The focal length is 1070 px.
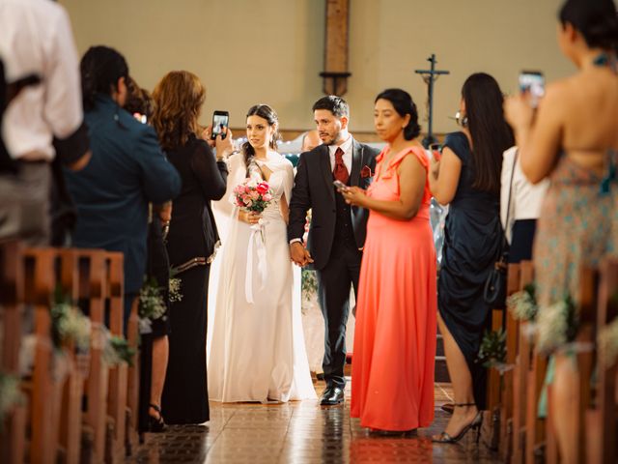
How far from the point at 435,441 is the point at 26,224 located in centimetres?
259

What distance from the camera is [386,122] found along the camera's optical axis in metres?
5.50

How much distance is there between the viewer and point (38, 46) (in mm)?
3430

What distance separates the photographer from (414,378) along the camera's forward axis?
211 inches

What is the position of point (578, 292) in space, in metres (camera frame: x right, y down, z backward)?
(0.81, 0.18, -3.23)

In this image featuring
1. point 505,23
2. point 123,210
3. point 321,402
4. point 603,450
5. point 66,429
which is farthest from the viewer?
point 505,23

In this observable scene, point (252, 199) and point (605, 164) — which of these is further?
point (252, 199)

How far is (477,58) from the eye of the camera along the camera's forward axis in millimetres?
13312

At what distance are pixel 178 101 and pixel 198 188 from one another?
0.46 metres

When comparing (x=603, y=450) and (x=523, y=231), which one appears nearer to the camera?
(x=603, y=450)

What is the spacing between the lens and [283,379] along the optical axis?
21.7 ft

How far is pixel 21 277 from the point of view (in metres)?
3.04

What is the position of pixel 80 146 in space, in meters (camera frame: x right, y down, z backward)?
(-0.79, -0.29, -3.69)

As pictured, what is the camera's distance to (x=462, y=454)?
4.82 meters

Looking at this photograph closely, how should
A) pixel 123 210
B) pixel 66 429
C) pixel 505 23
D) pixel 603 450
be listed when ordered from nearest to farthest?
pixel 603 450 < pixel 66 429 < pixel 123 210 < pixel 505 23

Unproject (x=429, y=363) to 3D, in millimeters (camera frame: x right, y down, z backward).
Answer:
(608, 666, -5426)

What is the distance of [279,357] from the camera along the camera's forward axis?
6.66 metres

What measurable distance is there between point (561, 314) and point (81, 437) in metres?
1.76

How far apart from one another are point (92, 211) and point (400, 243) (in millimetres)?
1724

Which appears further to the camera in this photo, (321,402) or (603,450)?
(321,402)

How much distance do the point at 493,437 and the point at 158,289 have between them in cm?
169

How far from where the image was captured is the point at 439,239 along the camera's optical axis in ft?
29.4

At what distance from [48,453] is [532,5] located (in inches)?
443
